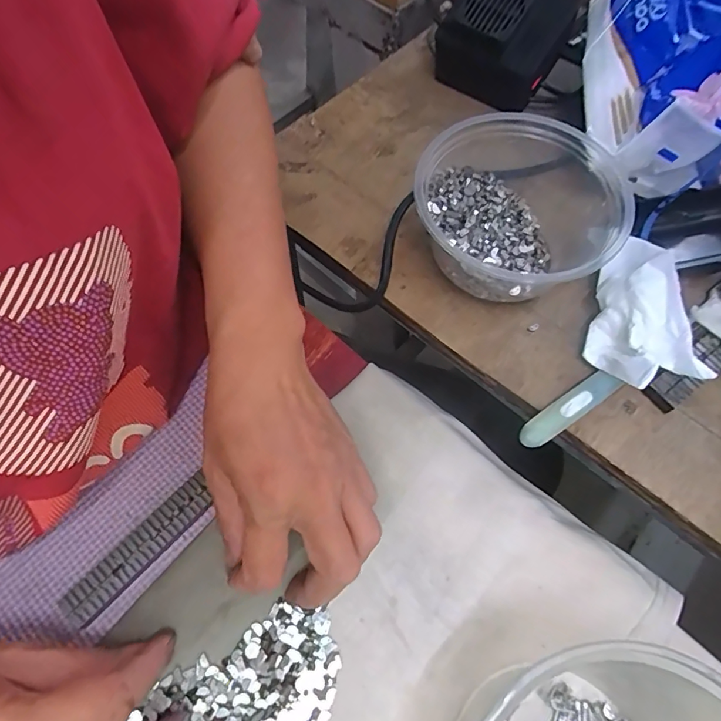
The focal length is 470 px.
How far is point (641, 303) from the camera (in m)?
0.234
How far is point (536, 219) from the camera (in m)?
0.249
